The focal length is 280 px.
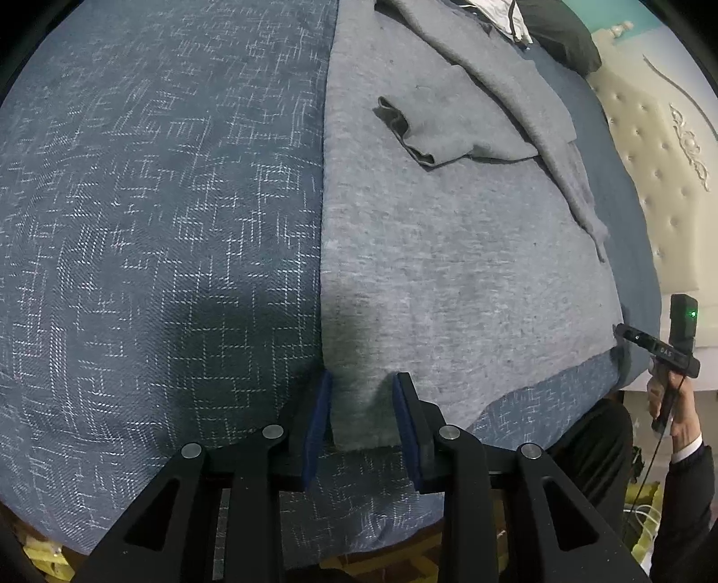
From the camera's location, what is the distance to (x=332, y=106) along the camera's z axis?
0.138m

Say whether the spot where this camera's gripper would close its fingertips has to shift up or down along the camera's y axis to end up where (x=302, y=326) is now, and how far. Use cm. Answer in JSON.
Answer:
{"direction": "up", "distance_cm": 2.5}

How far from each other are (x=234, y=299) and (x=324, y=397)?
5.3 cm

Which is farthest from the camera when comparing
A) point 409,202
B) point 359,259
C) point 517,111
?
point 517,111

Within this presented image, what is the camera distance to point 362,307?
12.8cm

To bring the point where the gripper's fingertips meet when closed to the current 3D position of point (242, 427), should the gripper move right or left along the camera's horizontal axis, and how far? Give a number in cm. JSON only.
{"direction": "left", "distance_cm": 5.1}

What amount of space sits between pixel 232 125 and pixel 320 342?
125 mm

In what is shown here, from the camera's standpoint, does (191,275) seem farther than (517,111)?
No

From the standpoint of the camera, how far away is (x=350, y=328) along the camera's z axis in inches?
4.89

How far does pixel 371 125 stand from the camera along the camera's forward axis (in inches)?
5.90

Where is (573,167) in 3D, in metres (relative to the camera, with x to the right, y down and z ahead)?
(0.333, -0.220, 0.316)

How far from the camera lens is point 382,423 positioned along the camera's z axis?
123 mm

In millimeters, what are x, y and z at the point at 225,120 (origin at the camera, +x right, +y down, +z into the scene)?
(-77, -100, 113)

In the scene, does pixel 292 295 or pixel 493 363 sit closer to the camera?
pixel 292 295

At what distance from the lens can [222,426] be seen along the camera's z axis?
0.314 ft

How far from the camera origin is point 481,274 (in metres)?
0.171

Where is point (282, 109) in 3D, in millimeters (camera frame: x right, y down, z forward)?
(-50, -115, 130)

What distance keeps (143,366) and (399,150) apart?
7.12 inches

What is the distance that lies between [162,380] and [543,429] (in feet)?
0.883

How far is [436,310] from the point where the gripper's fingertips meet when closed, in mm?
52

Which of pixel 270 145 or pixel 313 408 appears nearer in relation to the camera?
pixel 313 408

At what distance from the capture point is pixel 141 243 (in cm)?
8.8

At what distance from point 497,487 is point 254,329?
0.107m

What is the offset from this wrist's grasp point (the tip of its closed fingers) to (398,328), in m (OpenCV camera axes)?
(0.016, -0.023, 0.004)

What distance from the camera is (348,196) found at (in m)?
0.135

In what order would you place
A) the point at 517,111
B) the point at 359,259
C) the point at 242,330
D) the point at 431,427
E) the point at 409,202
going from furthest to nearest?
the point at 517,111
the point at 409,202
the point at 359,259
the point at 242,330
the point at 431,427

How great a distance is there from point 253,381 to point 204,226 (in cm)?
7.0
